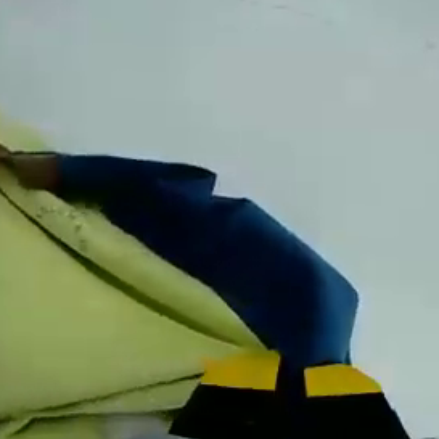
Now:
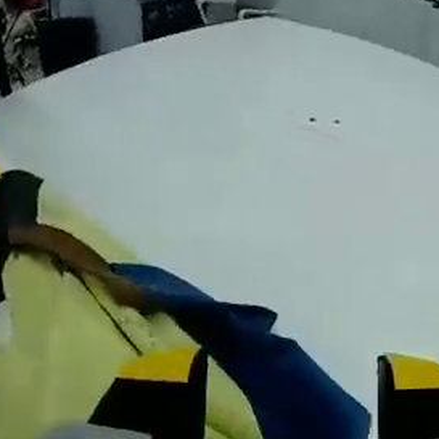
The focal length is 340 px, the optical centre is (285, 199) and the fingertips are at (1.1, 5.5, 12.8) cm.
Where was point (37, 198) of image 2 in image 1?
out of view
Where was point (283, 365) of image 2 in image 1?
[239, 228]
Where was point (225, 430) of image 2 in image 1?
[198, 325]
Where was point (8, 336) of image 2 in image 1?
out of view
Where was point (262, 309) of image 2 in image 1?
[196, 169]
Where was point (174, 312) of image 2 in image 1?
[95, 189]
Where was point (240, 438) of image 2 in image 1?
[218, 333]
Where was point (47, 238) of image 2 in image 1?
out of view
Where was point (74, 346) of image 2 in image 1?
out of view
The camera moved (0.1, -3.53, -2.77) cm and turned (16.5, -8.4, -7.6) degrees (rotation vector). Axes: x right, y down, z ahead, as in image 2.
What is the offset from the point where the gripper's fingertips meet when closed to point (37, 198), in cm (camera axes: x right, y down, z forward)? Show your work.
Match in image 1: out of view, so can't triangulate
Depth by eye ≈ 22.1 cm
Right of the camera ≈ -19.9 cm
Down from the camera ≈ -0.1 cm
From the fingertips = (right, down, depth) - fingertips = (-19.9, -0.1, 22.1) - (1.1, 5.5, 12.8) = (-21.0, -5.6, 9.3) cm
Is that point where the fingertips would close? no
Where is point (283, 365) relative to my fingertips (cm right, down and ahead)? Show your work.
Match in image 1: (239, 228)
Lens distortion: too large to triangulate
Depth by eye ≈ 16.4 cm
Right of the camera ≈ -0.1 cm
Down from the camera ≈ 8.8 cm
From the fingertips = (right, down, depth) - fingertips = (-0.1, 8.8, 16.4) - (1.1, 5.5, 12.8) = (-1.2, 3.3, 3.6) cm
Is that point where the fingertips would close? no
